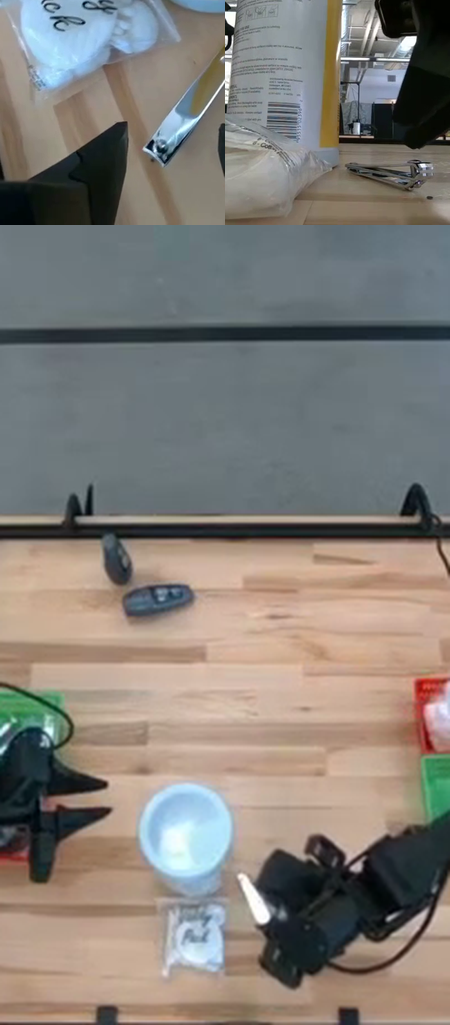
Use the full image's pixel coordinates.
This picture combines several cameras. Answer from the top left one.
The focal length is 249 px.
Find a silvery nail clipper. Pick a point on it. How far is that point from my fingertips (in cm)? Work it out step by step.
Where the fingertips would meet: at (173, 131), depth ~ 10.9 cm
Silvery nail clipper: at (199, 109), depth ~ 12.9 cm
Ahead = object depth - fingertip depth = 12.9 - 10.9 = 2.0 cm
Right of the fingertips ~ 1.5 cm
Down from the fingertips ~ -0.8 cm
Total distance = sqrt(ahead**2 + right**2 + down**2) = sqrt(2.0**2 + 1.5**2 + (-0.8)**2) = 2.6 cm
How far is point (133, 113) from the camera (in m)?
0.147
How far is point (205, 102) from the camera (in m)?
0.129
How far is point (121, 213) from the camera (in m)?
0.140
